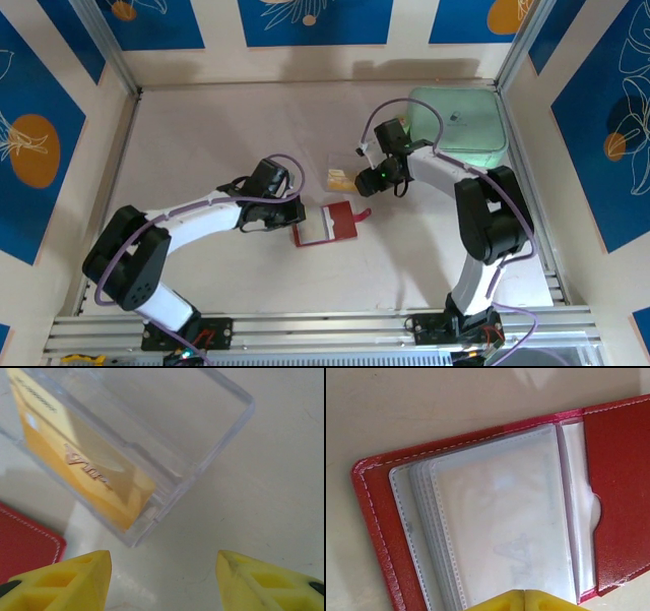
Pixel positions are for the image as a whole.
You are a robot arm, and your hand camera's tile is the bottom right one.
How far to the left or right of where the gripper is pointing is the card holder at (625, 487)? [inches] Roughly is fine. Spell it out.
two inches to the right
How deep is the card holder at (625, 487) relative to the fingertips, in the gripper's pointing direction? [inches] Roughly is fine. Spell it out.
three inches
